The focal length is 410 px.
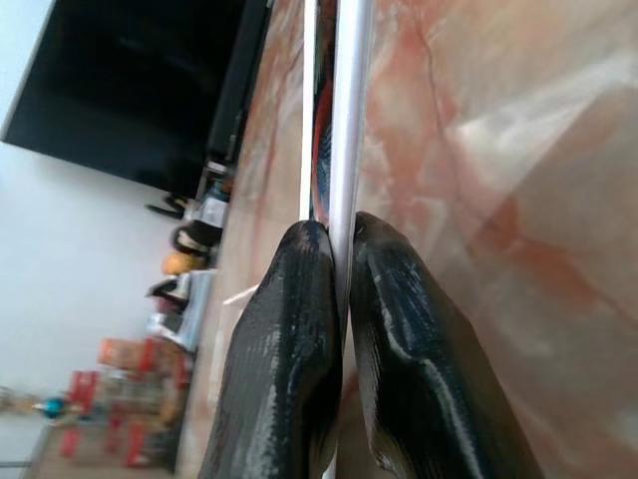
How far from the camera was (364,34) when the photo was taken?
0.248ft

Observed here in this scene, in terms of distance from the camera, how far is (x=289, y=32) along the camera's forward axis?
0.52m

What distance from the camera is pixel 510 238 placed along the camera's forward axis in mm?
151

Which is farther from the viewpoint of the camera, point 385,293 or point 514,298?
point 514,298

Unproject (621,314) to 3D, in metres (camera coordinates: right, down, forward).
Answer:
(0.086, 0.023, 0.111)

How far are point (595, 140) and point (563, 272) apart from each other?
0.149 ft

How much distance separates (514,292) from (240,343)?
4.61 inches

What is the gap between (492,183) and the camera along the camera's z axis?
166mm

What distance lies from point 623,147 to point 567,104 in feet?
0.10

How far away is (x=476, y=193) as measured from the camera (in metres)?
0.17

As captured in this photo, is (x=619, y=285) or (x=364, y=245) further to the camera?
(x=619, y=285)

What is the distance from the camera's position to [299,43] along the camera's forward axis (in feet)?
1.52

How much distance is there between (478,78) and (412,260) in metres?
0.15

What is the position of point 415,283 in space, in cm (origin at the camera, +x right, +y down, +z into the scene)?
(1.6, 0.8, 6.6)

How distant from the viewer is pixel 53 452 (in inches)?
38.21

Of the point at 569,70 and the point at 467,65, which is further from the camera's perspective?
the point at 467,65

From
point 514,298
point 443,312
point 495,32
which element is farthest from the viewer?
point 495,32

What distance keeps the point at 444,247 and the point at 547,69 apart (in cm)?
8.2

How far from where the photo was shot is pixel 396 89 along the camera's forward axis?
0.820 ft

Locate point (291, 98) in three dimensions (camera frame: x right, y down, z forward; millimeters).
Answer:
(-27, -151, 443)

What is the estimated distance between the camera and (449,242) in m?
0.18

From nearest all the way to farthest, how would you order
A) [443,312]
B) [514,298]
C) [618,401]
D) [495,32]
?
[443,312] < [618,401] < [514,298] < [495,32]

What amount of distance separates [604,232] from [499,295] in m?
0.04
